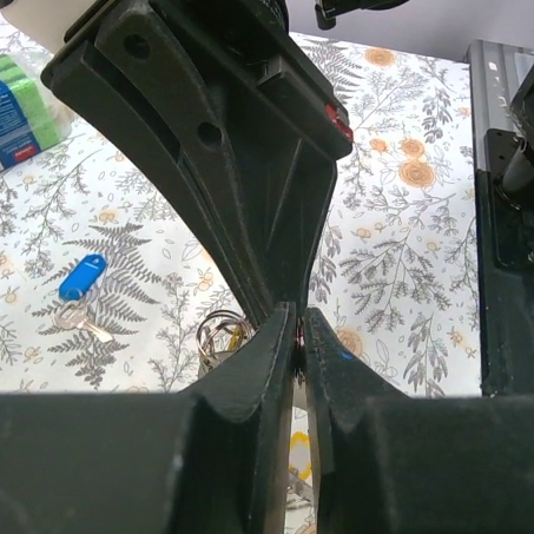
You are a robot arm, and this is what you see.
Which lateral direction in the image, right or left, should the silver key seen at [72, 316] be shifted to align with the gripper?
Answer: right
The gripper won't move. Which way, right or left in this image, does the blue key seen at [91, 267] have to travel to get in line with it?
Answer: right
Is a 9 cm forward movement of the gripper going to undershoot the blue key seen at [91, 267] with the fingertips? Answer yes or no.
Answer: yes
